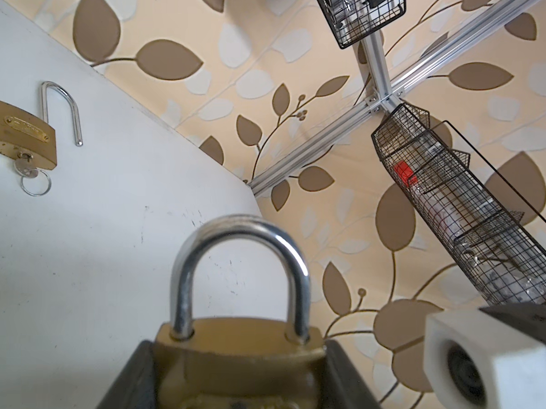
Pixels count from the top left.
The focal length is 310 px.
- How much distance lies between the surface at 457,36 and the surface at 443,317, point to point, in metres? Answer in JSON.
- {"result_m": 0.824}
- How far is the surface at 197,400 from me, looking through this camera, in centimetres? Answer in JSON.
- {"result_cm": 7.7}
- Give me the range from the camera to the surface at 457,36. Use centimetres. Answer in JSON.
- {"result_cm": 74.6}
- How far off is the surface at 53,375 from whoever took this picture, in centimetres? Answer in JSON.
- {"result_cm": 19.4}
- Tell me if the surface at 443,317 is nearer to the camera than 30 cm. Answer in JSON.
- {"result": true}
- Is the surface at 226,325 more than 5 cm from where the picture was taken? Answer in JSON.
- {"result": true}
